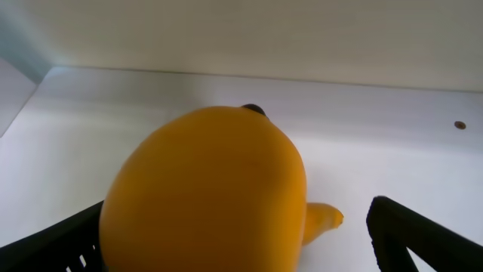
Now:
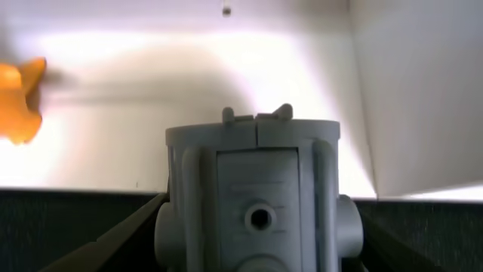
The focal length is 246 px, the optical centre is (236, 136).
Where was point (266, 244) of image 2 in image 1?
out of view
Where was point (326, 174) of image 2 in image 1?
moved
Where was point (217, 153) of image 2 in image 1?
moved
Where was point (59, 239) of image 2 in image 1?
out of view
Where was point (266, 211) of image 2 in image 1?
moved
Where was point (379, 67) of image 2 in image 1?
out of view
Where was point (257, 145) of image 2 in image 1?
moved
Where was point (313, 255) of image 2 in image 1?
moved
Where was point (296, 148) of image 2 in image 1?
moved
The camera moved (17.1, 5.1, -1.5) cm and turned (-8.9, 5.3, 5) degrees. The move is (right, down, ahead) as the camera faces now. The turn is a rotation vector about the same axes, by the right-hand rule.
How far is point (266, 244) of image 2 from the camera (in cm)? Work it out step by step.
Match in image 1: out of view, so can't triangulate
Depth ≈ 6.5 cm
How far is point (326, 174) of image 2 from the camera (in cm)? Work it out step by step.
Match in image 1: it moved, so can't triangulate
Depth ≈ 6.5 cm
